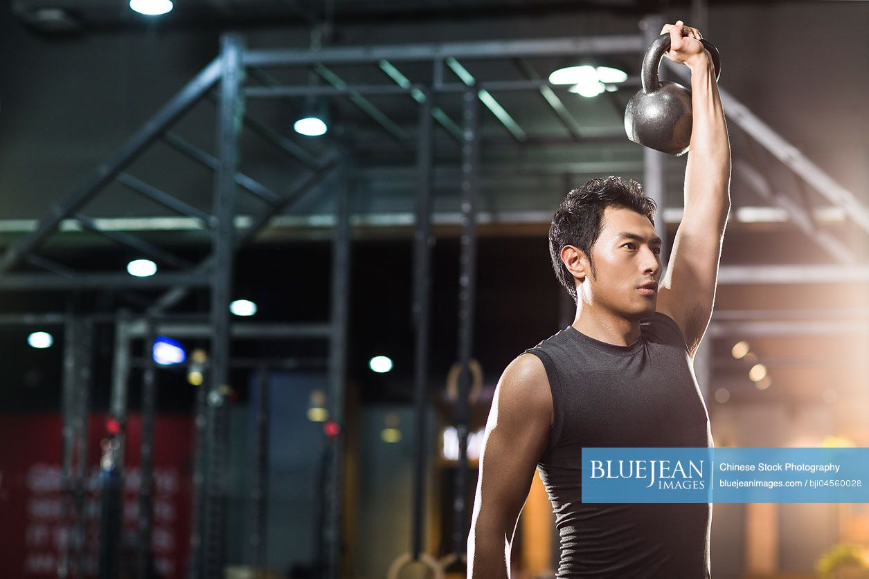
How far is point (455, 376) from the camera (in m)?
9.42
